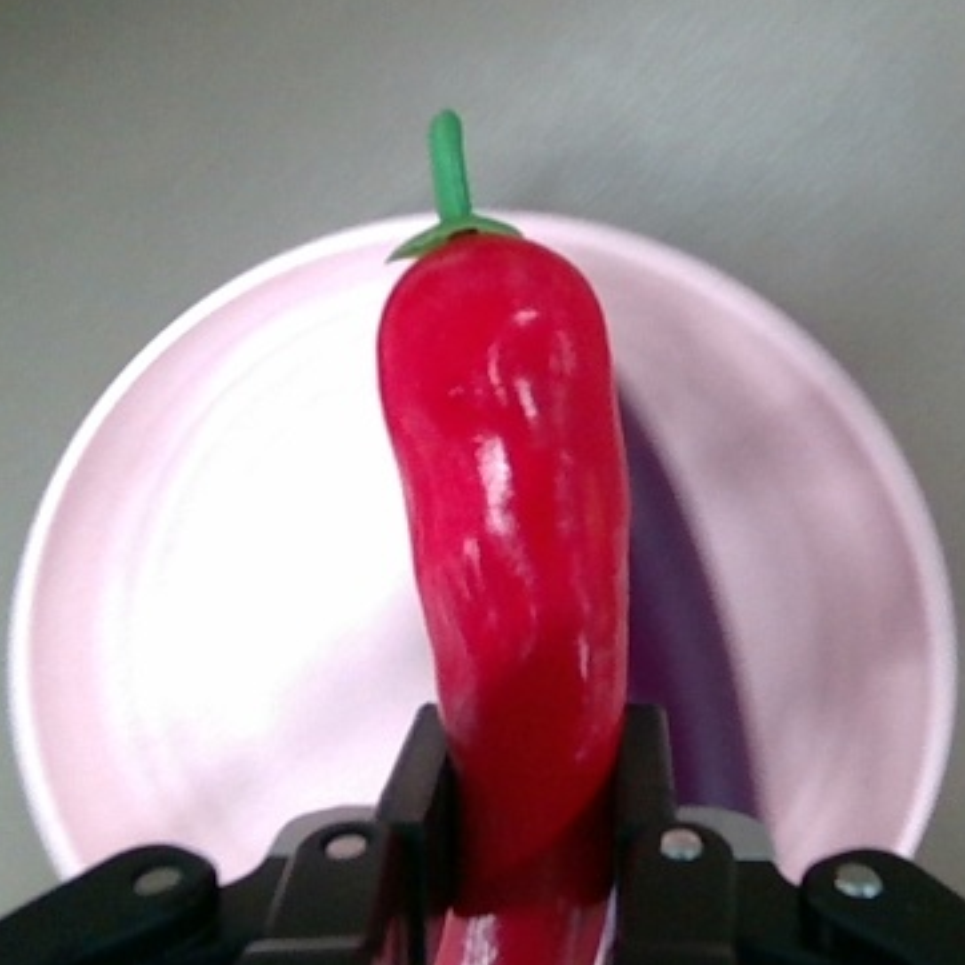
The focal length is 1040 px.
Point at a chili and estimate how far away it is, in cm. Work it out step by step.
Position in the image: (502, 497)
Edges: (413, 565), (628, 546)
Size in the image = sqrt((628 - 413)^2 + (565 - 546)^2) = 216 px
Real size: about 2.9 cm
Distance from the camera = focal length * real size / size in the image = 1040 * 2.9 / 216 = 14.0 cm
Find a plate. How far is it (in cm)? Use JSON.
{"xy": [198, 603], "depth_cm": 23.4}
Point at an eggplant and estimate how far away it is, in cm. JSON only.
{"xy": [681, 630], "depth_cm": 23.1}
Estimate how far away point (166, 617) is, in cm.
23.3
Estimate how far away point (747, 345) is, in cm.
21.3
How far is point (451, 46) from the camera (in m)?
0.229
